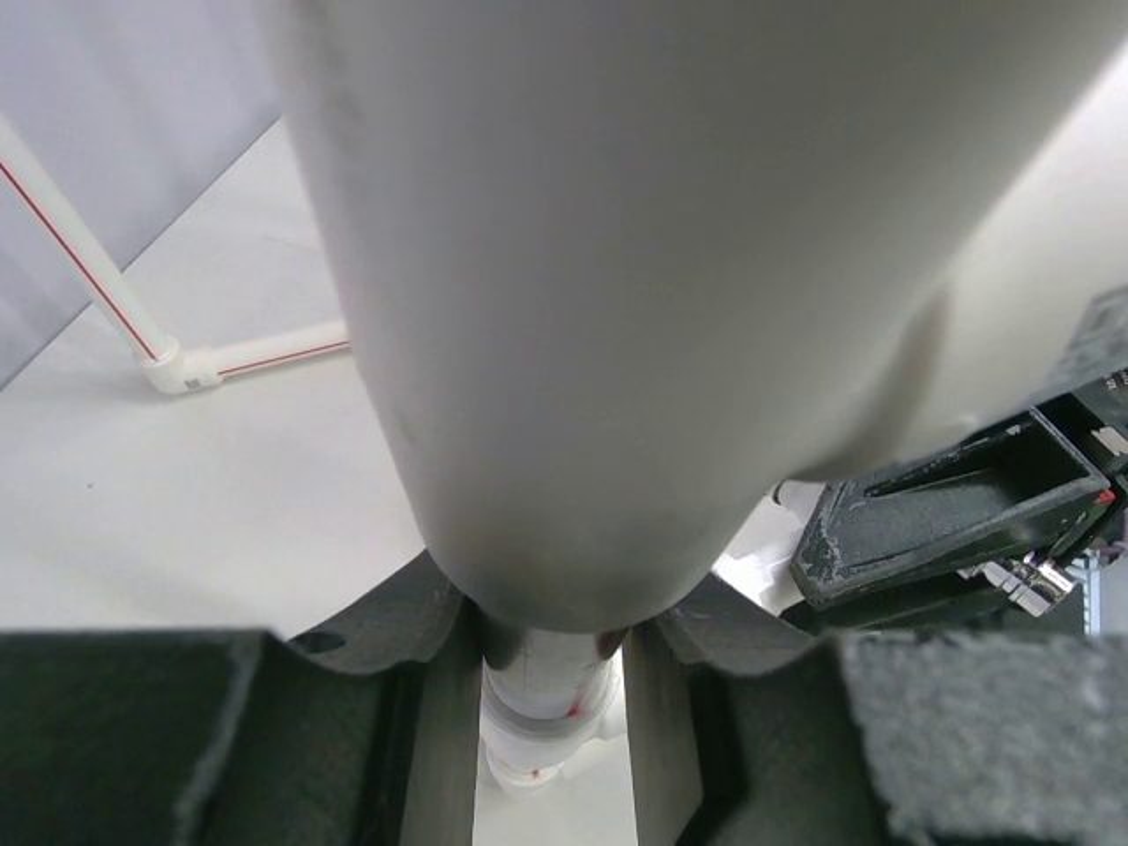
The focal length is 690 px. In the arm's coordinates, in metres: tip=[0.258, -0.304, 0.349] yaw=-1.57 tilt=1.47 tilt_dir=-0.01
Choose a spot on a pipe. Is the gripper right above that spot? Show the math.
Pipe: pixel (617, 265)
Going straight down, the gripper lands at: (543, 752)
Offset right in the image: about 0.001 m
Offset up in the image: about -0.031 m, ignoring height (the point only appears above the landing spot because of the viewpoint)
Image right, in the arm's axes = (cos(yaw), sin(yaw)) = (cos(-1.57), sin(-1.57)) = (0.001, -1.000)
Image up, in the arm's axes = (-sin(yaw), cos(yaw)) = (1.000, 0.001)
Move = offset right * image right + offset up * image up = 0.001 * (0.001, -1.000) + (-0.031) * (1.000, 0.001) = (-0.031, -0.001) m
New position = tip + move = (0.258, -0.304) + (-0.031, -0.001) = (0.227, -0.305) m
Distance to move = sqrt((-0.031)^2 + (-0.001)^2) = 0.031 m
Lined up (within 0.02 m)? 0.031 >= 0.02, so no
